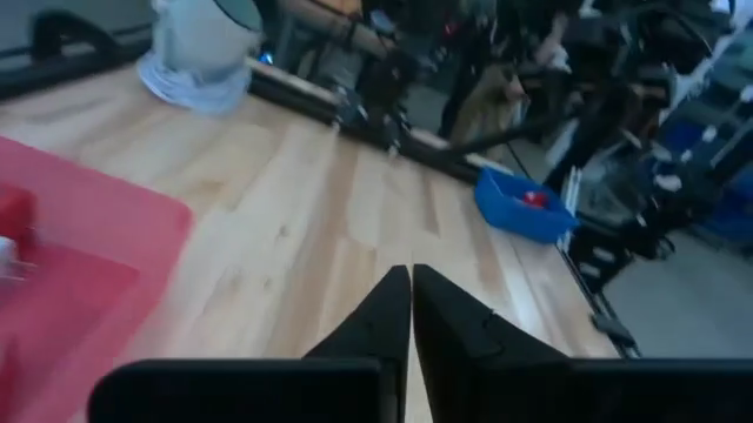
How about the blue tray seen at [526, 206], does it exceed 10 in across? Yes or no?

no

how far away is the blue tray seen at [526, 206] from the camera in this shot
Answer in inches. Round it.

23 in

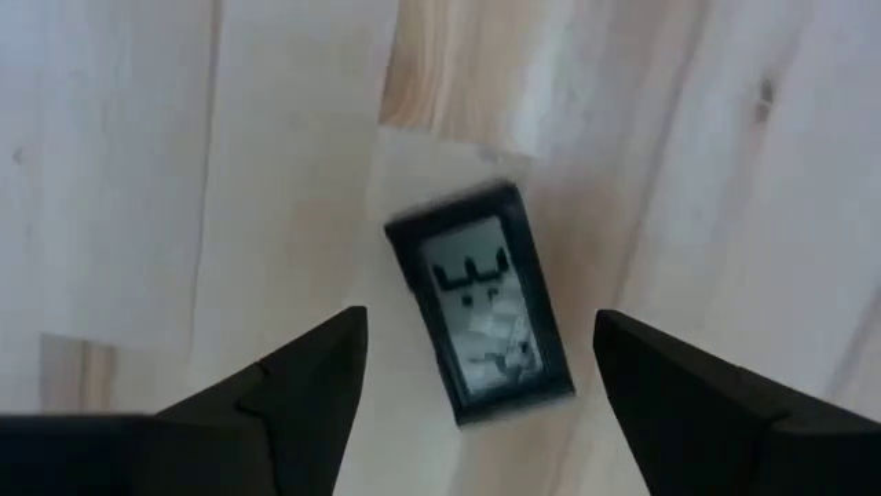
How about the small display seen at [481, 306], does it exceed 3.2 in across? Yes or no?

no

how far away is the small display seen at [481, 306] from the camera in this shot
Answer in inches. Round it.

5 in

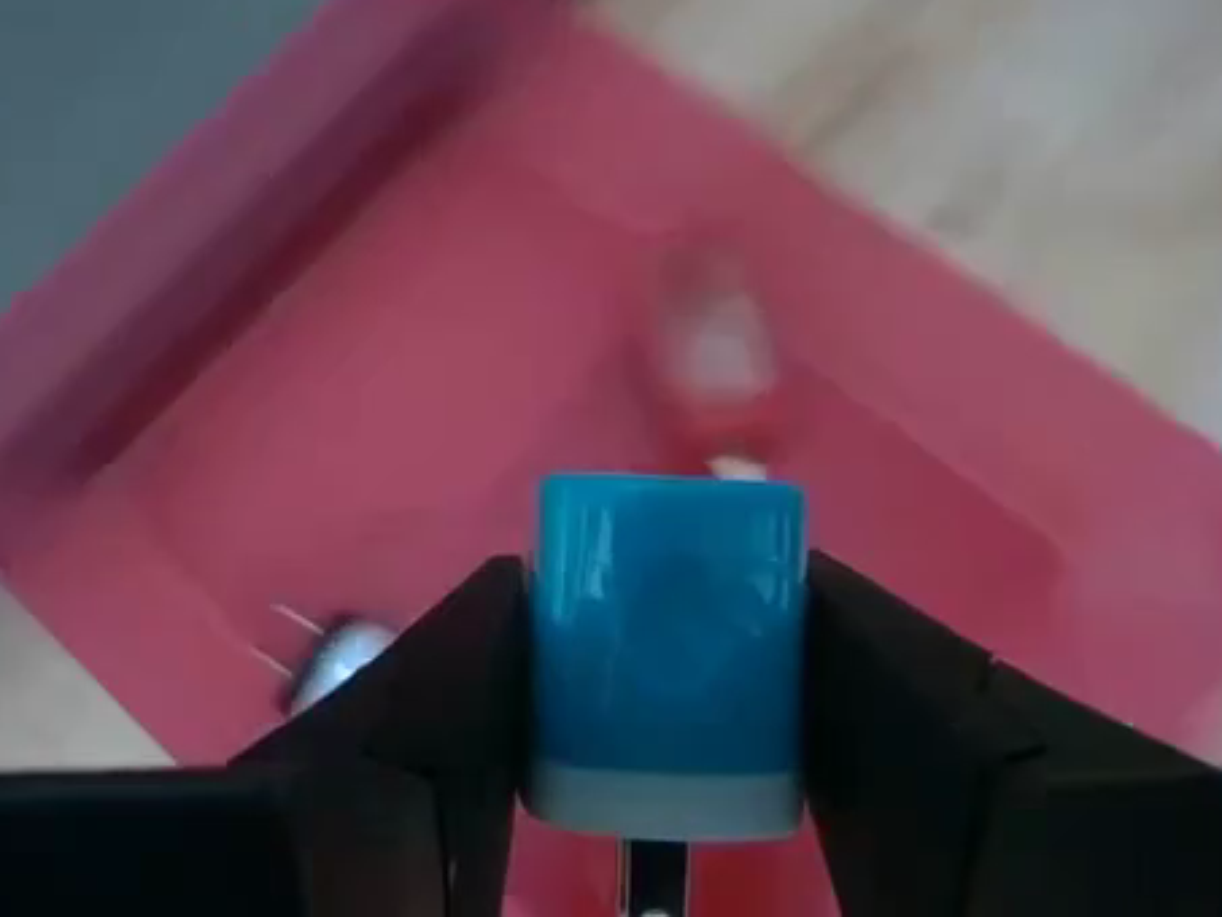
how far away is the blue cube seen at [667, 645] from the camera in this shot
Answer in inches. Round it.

3 in

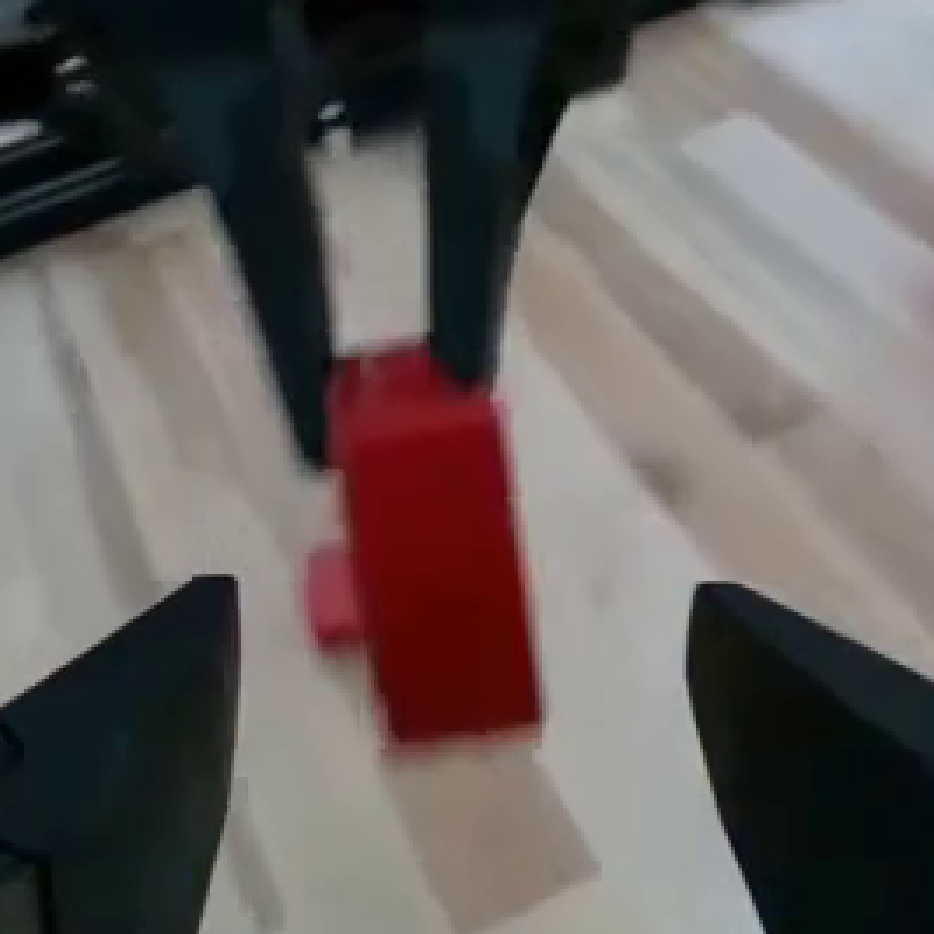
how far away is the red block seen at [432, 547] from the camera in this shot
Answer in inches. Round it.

6 in

